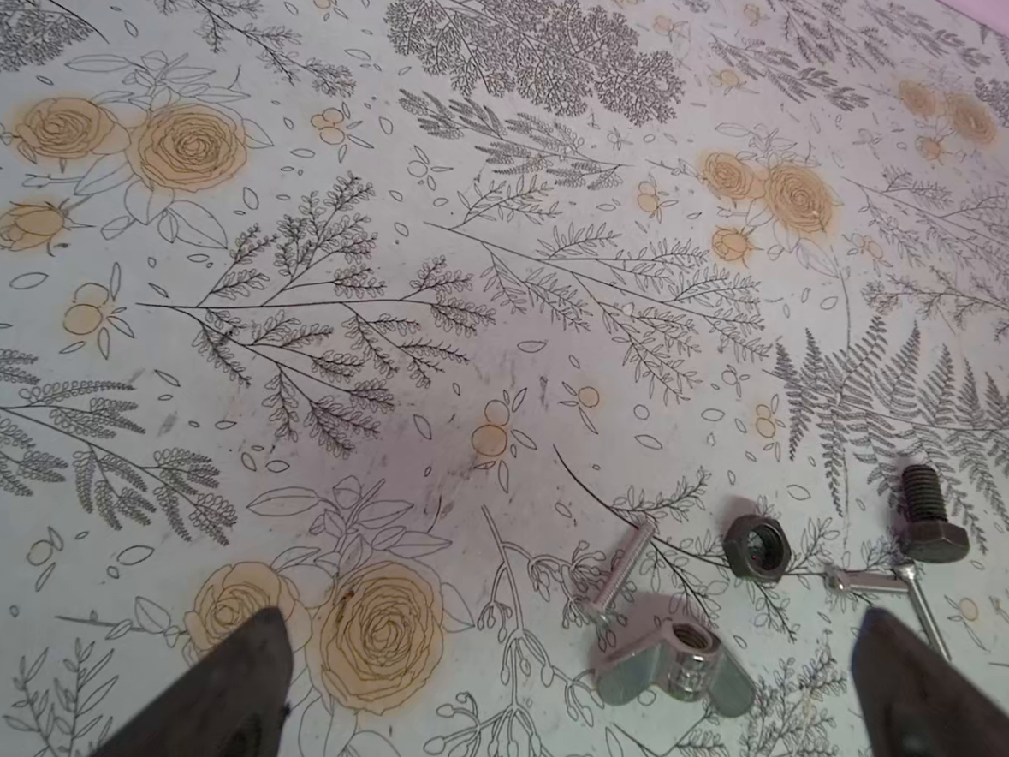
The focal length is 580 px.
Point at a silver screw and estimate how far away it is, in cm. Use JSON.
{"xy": [596, 611], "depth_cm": 19.0}
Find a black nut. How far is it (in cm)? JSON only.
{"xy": [756, 544], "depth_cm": 21.9}
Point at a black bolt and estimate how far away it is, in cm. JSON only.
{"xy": [933, 539], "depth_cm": 22.2}
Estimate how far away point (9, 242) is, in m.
0.195
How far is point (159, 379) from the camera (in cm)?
19.1
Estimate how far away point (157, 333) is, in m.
0.196
